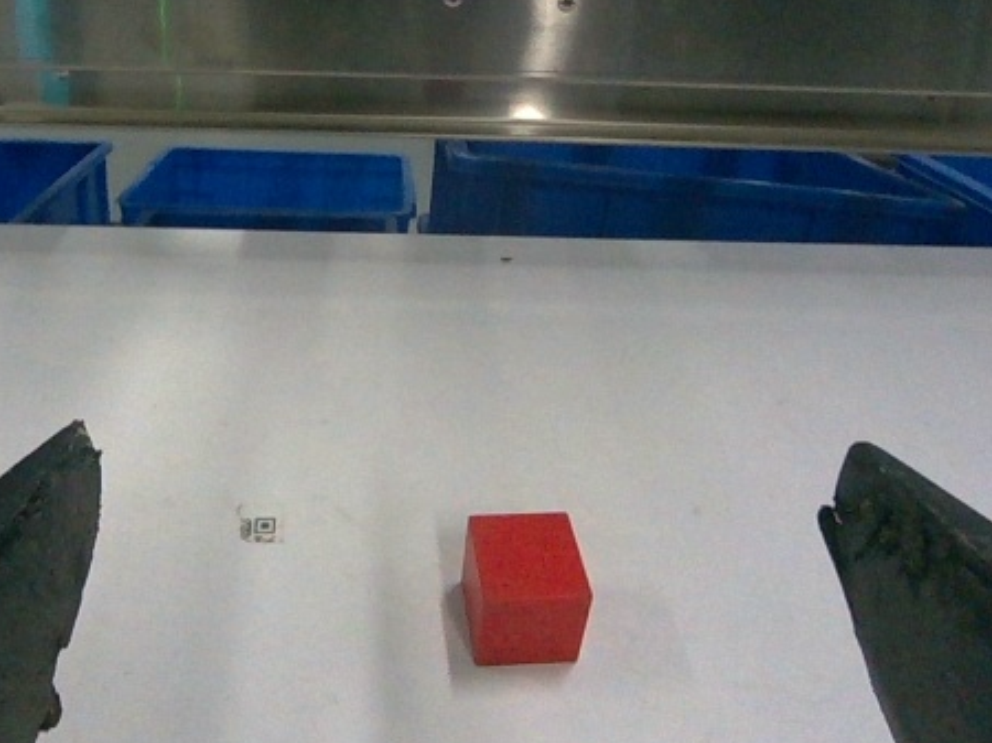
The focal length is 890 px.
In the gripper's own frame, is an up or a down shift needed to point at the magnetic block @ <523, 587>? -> down
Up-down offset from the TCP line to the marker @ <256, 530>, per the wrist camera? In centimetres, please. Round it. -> down by 19 cm
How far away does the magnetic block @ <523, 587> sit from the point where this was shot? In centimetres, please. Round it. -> 28 cm
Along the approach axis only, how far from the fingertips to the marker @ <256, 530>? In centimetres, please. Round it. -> 17 cm
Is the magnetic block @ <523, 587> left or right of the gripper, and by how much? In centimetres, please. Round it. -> right by 3 cm
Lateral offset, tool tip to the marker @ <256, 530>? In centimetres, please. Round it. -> left by 6 cm
